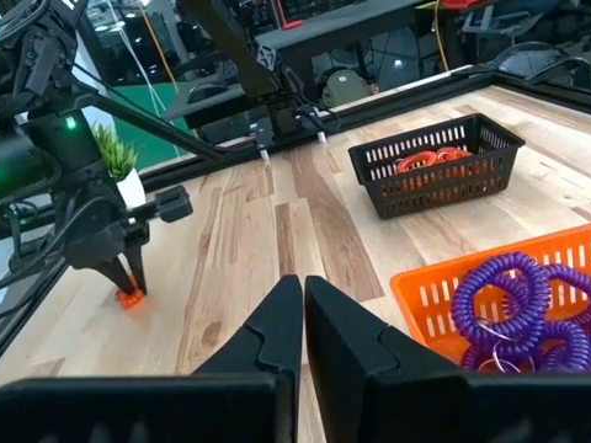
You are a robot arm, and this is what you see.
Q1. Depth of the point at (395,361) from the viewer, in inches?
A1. 2.4 in.

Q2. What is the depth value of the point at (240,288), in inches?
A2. 15.9 in.

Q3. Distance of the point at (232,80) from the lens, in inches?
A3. 44.3 in.

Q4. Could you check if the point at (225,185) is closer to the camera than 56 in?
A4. Yes.

